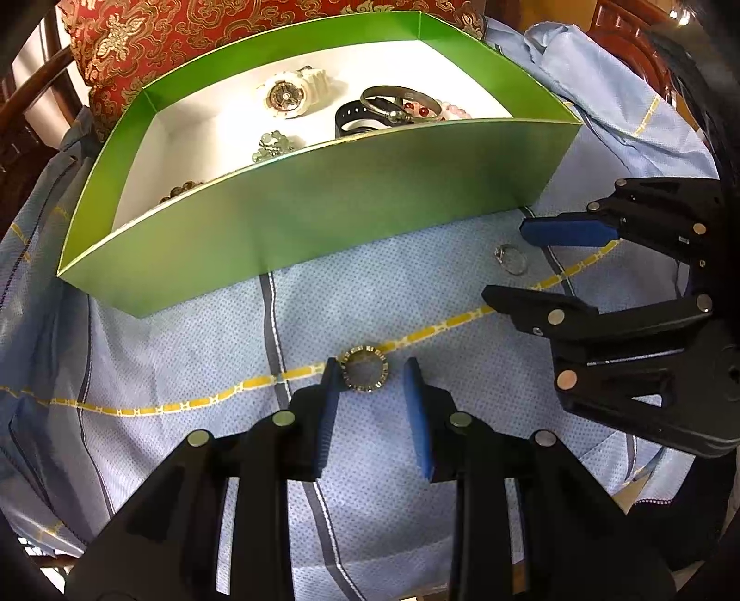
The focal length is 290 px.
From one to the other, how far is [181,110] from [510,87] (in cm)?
28.1

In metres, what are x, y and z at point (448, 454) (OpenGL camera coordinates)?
(0.022, -0.044, -0.067)

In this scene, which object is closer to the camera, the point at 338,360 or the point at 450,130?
the point at 450,130

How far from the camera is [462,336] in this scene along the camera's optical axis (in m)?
0.131

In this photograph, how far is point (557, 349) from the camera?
0.086m

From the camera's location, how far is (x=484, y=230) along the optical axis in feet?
0.499

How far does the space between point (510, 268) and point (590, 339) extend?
75 millimetres

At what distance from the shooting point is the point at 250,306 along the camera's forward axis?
5.56 inches

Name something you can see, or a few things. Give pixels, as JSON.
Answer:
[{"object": "studded band ring", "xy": [364, 375]}]

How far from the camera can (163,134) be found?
18.9cm

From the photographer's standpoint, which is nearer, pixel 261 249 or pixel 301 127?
pixel 261 249

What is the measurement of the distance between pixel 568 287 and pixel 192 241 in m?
0.195

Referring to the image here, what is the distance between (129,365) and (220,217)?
122 mm

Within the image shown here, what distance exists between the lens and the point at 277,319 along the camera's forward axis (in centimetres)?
13.8

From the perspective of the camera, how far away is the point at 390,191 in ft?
0.379

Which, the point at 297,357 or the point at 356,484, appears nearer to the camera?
the point at 356,484

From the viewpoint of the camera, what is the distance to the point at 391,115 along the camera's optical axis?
0.154m

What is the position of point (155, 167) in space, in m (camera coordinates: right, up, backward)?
(-0.186, 0.110, -0.177)
